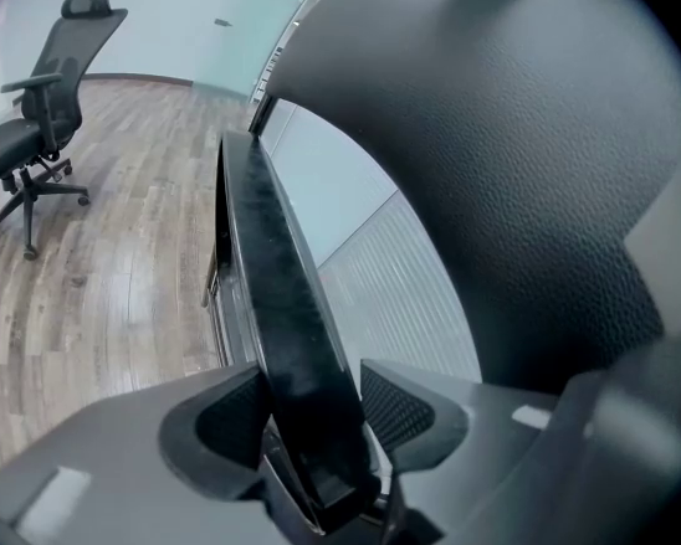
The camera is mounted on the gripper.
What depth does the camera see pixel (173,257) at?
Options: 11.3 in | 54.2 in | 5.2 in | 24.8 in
24.8 in
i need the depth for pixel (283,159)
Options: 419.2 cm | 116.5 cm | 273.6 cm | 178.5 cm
116.5 cm
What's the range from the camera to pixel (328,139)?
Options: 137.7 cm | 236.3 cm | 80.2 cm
80.2 cm
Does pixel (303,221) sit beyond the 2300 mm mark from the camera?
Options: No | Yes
No
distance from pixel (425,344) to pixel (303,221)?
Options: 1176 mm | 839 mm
839 mm
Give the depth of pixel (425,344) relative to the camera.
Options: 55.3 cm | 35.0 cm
55.3 cm
